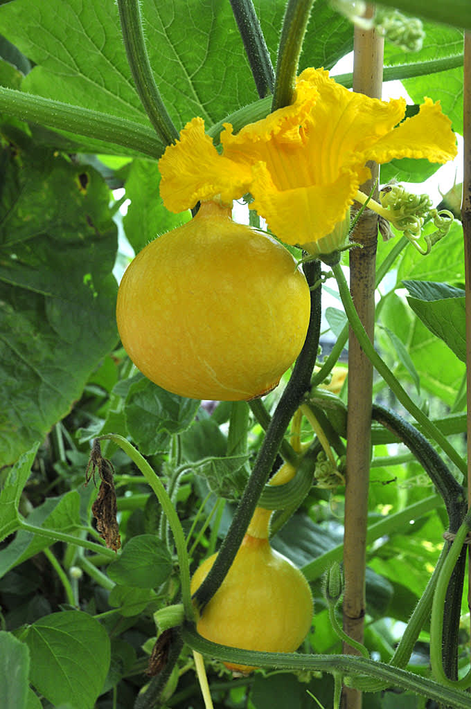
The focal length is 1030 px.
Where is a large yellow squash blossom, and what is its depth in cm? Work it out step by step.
Position in the image: (303, 158)
Opposite edges: (161, 187), (450, 124)
Apparent span = sqrt((450 - 161)^2 + (187 - 124)^2) = 296 px
True span: about 14.8 cm
Distance = focal length * true span / apparent span = 1030 * 14.8 / 296 = 51.5 cm
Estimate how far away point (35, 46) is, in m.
0.790
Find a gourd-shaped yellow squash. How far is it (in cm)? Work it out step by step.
Position in the image: (257, 596)
Opposite edges: (246, 671), (285, 464)
Apparent span = sqrt((285 - 246)^2 + (671 - 464)^2) = 211 px
True span: about 13.5 cm
Distance = focal length * true span / apparent span = 1030 * 13.5 / 211 = 65.9 cm
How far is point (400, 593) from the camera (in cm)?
93.3
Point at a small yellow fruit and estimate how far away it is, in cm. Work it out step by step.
Position in the image: (212, 310)
Opposite edges: (118, 294), (306, 325)
Apparent span = sqrt((306 - 118)^2 + (325 - 294)^2) = 191 px
True span: about 9.4 cm
Distance = focal length * true span / apparent span = 1030 * 9.4 / 191 = 50.7 cm
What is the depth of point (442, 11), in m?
0.343
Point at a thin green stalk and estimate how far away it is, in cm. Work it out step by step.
Position in the image: (267, 446)
Opposite edges: (202, 608), (318, 262)
Apparent span = sqrt((318 - 202)^2 + (608 - 262)^2) = 365 px
True span: about 22.2 cm
Distance = focal length * true span / apparent span = 1030 * 22.2 / 365 = 62.6 cm
